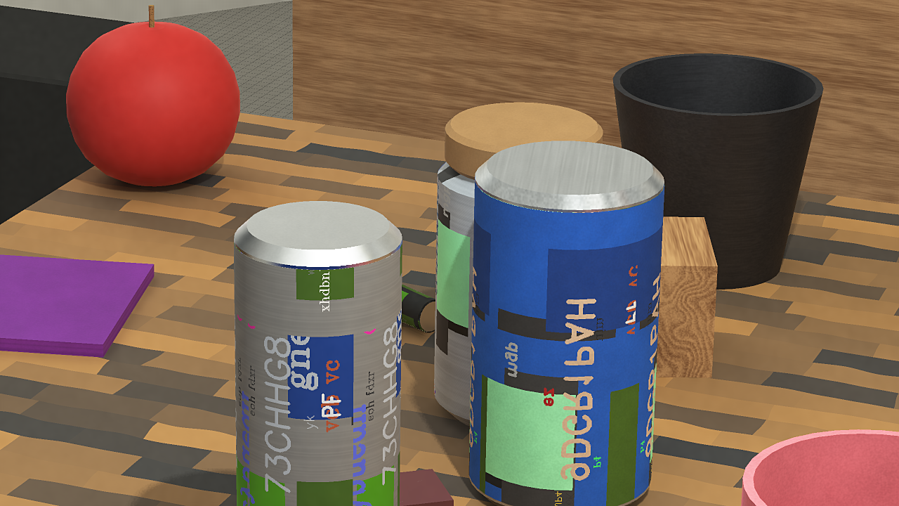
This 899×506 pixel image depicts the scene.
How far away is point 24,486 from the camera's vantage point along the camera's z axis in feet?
3.35

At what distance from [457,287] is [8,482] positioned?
0.588 ft

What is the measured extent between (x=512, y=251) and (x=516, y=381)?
0.05m

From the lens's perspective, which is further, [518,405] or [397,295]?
[518,405]

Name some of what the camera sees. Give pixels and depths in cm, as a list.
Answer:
- can [565, 325]: 97.2 cm

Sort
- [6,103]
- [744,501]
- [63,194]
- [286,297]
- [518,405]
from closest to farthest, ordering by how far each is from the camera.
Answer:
[744,501] → [286,297] → [518,405] → [63,194] → [6,103]

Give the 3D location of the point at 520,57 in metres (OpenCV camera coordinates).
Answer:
(0.038, -0.106, 1.537)

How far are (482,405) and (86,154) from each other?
0.37m

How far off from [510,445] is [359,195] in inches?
13.64

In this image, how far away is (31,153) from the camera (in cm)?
298.8

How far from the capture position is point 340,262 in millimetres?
871

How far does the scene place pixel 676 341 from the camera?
1120 millimetres

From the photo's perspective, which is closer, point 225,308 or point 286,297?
point 286,297

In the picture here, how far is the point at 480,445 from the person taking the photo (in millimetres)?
1007

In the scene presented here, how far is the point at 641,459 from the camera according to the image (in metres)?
1.01

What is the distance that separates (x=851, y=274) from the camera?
1.24m

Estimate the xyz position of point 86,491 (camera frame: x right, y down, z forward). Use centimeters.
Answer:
(-13.0, 8.6, 101.9)

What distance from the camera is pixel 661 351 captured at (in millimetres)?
1121
